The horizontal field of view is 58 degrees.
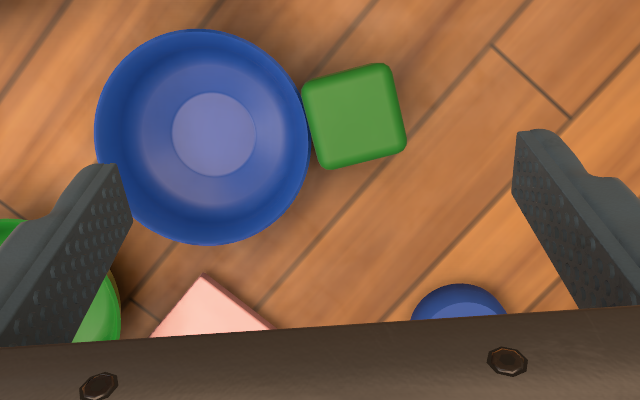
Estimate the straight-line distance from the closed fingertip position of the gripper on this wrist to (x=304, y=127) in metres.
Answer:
0.21

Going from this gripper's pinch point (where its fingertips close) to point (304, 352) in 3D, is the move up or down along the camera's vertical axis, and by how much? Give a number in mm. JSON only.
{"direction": "down", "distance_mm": 26}

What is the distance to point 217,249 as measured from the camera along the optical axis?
43.3cm

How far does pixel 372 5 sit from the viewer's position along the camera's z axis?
1.284 feet

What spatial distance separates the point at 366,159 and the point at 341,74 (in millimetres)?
55

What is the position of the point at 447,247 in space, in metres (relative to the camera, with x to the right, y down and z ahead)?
(0.096, 0.036, 0.431)

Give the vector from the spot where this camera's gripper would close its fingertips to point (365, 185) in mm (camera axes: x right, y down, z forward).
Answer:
(34, -4, 257)

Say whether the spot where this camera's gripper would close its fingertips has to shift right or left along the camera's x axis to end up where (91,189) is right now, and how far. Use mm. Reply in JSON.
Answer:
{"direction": "left", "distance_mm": 58}

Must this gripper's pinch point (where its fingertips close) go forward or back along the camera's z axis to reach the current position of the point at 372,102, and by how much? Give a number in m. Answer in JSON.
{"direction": "forward", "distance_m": 0.185}

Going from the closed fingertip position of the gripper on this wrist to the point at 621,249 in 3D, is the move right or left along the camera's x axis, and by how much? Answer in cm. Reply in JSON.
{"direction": "right", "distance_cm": 5.7}

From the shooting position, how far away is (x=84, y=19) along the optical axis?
39.6 centimetres

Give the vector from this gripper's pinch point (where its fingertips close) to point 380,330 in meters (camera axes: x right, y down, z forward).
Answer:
(0.009, 0.024, -0.088)

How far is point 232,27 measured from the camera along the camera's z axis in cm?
39.6

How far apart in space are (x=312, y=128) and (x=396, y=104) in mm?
54

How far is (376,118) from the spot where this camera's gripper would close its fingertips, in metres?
0.20

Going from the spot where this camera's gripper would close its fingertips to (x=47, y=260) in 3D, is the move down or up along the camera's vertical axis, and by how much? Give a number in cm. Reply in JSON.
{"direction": "down", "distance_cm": 1.9}

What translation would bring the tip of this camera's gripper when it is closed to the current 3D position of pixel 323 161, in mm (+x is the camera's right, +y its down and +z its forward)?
(3, -18, 196)

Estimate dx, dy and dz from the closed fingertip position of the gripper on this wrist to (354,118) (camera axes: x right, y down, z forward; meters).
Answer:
(0.022, -0.044, 0.188)

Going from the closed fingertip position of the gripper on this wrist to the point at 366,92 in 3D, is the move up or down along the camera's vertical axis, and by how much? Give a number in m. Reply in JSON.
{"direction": "up", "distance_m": 0.059}

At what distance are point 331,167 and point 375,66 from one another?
0.07m
